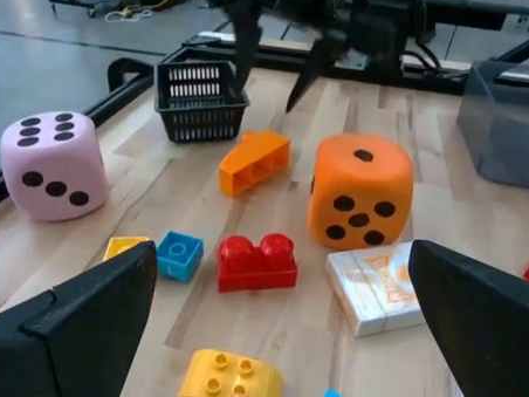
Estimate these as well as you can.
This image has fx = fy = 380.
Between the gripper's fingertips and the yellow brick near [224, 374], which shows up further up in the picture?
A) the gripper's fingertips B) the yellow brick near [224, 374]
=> A)
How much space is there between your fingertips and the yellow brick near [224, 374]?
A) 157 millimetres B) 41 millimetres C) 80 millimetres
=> A)
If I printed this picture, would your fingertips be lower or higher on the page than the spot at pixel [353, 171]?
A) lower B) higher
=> A)
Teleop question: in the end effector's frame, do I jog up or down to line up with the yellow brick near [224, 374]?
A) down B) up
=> A)
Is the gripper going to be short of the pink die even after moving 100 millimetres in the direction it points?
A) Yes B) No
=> A)
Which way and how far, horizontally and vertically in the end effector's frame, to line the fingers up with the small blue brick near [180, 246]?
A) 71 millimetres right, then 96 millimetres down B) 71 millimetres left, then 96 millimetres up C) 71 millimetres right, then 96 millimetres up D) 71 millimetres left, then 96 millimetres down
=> D)
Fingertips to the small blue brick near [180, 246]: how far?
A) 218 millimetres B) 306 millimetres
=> A)
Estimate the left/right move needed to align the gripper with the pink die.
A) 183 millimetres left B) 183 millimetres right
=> A)
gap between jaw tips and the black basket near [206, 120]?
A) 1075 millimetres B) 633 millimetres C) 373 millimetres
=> C)
